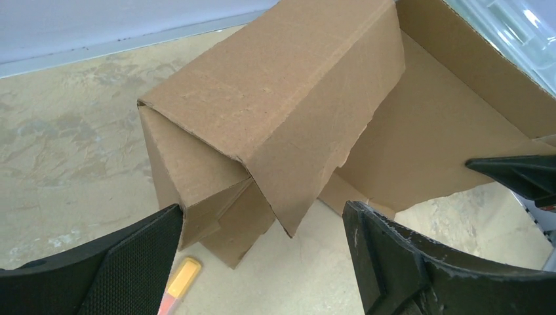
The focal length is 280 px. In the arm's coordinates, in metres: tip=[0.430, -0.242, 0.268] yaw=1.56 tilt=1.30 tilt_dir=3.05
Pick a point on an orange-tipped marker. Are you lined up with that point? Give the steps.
Orange-tipped marker: pixel (180, 281)
Spot straight below the gripper: (267, 206)
Gap right in the picture ≈ -0.039 m
Gap up in the picture ≈ -0.029 m
Picture right, in the arm's axes = (cos(yaw), sin(yaw)) = (cos(1.56), sin(1.56)) = (0.011, 1.000)
Picture up, in the arm's axes = (-sin(yaw), cos(yaw)) = (-1.000, 0.011)
Move = gap right × picture right + gap up × picture up = -0.039 × (0.011, 1.000) + (-0.029) × (-1.000, 0.011) = (0.029, -0.039) m
Goal = tip + move = (0.430, -0.242) + (0.029, -0.039) = (0.459, -0.281) m
Length of the move = √(0.029² + (-0.039)²) = 0.049 m
Lined up (within 0.02 m)? 0.049 ≥ 0.02, so no
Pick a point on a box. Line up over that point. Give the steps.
Box: pixel (258, 116)
Spot straight below the gripper: (267, 206)
Gap right in the picture ≈ -0.013 m
Gap up in the picture ≈ 0.037 m
Picture right, in the arm's axes = (cos(yaw), sin(yaw)) = (cos(1.56), sin(1.56)) = (0.011, 1.000)
Picture up, in the arm's axes = (-sin(yaw), cos(yaw)) = (-1.000, 0.011)
Move = gap right × picture right + gap up × picture up = -0.013 × (0.011, 1.000) + 0.037 × (-1.000, 0.011) = (-0.037, -0.013) m
Goal = tip + move = (0.430, -0.242) + (-0.037, -0.013) = (0.393, -0.255) m
Length of the move = √((-0.037)² + (-0.013)²) = 0.039 m
Already lined up (within 0.02 m)? 0.039 ≥ 0.02, so no
